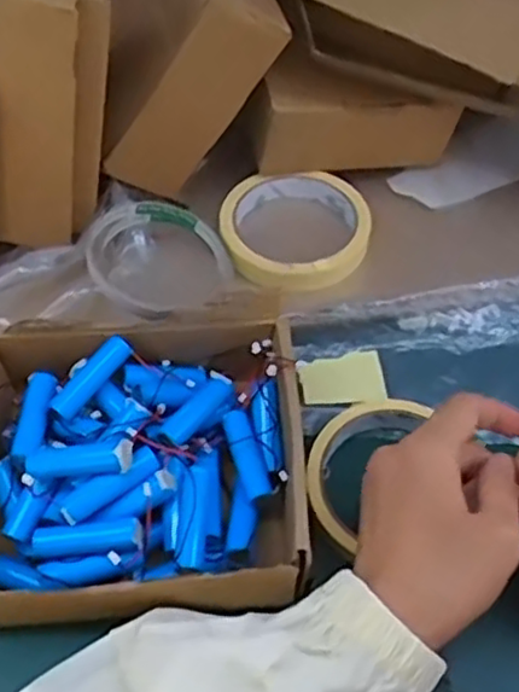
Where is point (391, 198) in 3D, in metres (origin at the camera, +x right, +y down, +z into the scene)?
(0.088, -0.098, 0.510)

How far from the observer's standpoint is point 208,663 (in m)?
0.297

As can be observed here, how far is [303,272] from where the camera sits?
46.4 centimetres

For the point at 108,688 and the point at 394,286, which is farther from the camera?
the point at 394,286

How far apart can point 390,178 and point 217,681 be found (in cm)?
35.6

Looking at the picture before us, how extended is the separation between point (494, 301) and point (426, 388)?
72mm

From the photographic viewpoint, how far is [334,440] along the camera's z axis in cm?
41.9

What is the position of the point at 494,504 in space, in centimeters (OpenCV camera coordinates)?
(9.8, 6.6, 32.5)

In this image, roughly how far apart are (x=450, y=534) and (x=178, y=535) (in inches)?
5.11

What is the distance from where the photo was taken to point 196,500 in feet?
1.239

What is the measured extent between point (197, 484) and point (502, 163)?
327mm

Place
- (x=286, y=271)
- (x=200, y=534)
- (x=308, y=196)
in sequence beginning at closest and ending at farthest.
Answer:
(x=200, y=534)
(x=286, y=271)
(x=308, y=196)

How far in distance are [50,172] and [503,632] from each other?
1.137 feet

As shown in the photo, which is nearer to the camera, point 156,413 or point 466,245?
point 156,413

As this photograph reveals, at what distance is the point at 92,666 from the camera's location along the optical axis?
1.079ft

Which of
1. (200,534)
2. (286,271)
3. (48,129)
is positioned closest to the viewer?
(200,534)

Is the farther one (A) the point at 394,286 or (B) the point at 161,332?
(A) the point at 394,286

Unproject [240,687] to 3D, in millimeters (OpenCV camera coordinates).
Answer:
(-7, 126, 290)

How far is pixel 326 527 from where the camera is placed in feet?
1.281

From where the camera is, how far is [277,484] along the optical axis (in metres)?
0.383

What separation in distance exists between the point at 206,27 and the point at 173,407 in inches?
8.27

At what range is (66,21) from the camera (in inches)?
14.33

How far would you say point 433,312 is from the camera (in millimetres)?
475
